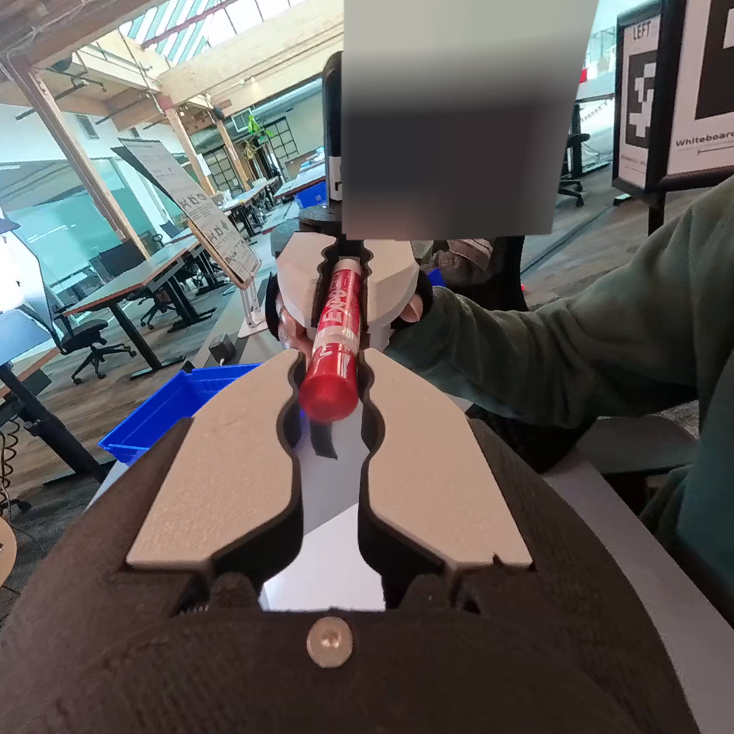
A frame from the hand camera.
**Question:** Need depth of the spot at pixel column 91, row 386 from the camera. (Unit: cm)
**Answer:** Close to 356.1 cm.

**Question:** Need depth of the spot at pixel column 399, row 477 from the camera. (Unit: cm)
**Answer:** Close to 7.9 cm.

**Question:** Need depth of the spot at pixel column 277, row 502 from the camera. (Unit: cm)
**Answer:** Close to 7.1 cm.

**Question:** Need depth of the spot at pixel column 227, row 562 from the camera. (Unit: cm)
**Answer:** Close to 6.1 cm.

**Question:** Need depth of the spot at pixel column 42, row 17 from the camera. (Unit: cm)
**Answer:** Close to 366.7 cm.

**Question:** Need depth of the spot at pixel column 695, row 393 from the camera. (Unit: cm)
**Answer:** Close to 39.2 cm.

